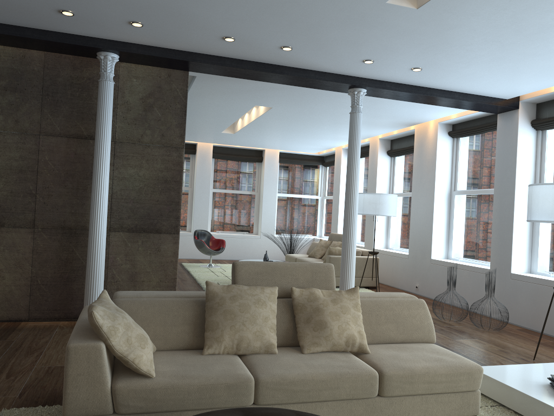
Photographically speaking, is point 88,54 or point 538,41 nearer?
point 538,41

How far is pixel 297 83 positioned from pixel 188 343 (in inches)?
146

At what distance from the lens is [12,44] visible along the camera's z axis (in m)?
4.95

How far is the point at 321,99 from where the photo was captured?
7029mm

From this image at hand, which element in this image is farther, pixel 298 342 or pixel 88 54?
pixel 88 54

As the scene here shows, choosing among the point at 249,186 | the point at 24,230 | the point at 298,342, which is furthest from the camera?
the point at 249,186

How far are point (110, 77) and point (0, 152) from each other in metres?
1.39

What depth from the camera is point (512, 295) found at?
643 cm

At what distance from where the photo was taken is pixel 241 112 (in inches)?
326

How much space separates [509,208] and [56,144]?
5.77 m

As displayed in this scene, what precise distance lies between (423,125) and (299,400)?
6.85 meters

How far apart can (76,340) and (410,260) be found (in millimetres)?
7177

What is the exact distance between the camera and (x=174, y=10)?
4.13 meters

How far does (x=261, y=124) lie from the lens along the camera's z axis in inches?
364

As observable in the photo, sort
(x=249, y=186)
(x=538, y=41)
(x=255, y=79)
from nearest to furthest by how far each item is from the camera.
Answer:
(x=538, y=41)
(x=255, y=79)
(x=249, y=186)

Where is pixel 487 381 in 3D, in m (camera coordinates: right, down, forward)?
(1.56, 1.29, 3.57)

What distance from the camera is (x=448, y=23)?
408cm

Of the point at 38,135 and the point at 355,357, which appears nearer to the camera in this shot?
the point at 355,357

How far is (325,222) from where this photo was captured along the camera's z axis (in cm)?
1348

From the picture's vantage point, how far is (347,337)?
3.24 metres

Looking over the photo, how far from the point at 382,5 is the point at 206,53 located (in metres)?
2.13

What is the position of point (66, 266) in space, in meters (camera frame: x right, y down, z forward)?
(-2.30, 0.64, 5.24)

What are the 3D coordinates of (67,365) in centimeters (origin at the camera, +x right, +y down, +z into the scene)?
(-106, 80, 242)
